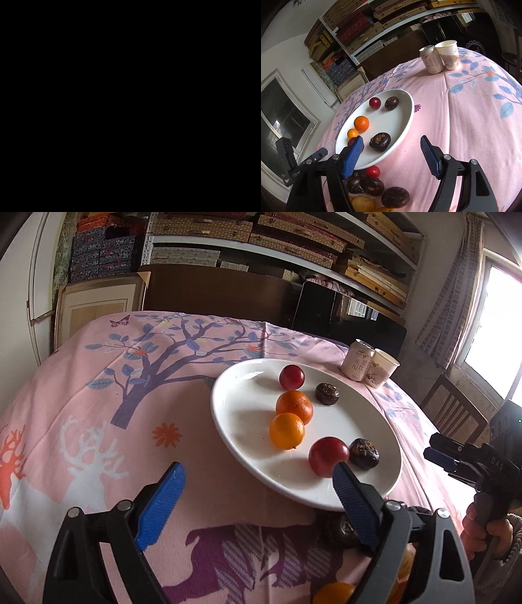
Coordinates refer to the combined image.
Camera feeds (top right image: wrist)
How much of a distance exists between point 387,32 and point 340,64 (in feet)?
2.752

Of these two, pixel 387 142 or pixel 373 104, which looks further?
pixel 373 104

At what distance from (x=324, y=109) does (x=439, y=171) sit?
1606mm

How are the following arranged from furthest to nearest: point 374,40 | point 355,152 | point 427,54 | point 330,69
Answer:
point 330,69 > point 374,40 > point 427,54 > point 355,152

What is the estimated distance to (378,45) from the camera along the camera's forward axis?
3.318ft

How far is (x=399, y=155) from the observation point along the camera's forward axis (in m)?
0.175

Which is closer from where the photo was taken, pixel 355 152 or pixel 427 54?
pixel 355 152

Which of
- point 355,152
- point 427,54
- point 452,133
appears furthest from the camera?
point 427,54

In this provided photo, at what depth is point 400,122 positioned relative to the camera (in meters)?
0.228

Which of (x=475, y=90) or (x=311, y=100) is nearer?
(x=475, y=90)

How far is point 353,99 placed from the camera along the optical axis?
575 millimetres

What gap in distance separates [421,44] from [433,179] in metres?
1.120

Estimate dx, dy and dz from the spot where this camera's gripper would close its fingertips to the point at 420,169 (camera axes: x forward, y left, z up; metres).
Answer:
(0.006, -0.044, -0.056)

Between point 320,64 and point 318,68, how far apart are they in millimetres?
100

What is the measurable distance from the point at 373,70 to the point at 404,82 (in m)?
0.935

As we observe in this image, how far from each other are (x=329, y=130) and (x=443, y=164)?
556 millimetres

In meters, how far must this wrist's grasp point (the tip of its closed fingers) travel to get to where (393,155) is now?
0.073

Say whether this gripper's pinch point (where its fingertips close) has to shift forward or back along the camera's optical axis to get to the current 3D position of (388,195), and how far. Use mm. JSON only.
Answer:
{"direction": "back", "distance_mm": 23}

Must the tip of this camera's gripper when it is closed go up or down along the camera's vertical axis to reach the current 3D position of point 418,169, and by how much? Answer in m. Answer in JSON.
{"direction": "down", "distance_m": 0.057}

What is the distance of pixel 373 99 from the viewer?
309 millimetres

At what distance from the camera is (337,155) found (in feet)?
0.242

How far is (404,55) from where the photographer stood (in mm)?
981

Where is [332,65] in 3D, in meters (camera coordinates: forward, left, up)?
(1.269, 0.936, 0.725)

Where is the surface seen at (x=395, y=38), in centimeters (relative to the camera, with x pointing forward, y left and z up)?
(92.7, -4.2, 83.5)

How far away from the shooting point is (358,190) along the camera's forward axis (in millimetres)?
134

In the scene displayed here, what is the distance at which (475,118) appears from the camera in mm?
127

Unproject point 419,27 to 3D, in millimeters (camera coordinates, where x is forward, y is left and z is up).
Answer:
(813, -309, 959)
